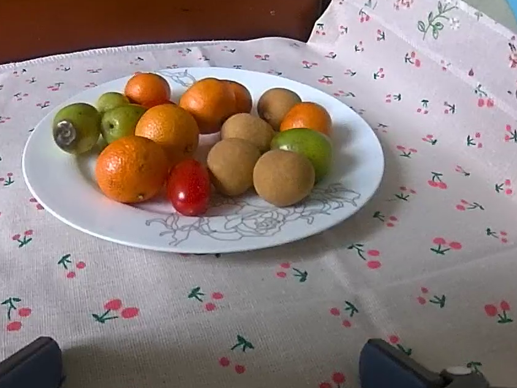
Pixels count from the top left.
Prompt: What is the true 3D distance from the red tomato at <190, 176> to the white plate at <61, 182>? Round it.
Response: about 7 cm

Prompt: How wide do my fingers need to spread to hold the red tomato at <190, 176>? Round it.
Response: about 2 cm

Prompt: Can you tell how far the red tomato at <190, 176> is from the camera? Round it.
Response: about 21 cm

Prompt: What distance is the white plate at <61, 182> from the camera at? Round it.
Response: about 22 cm

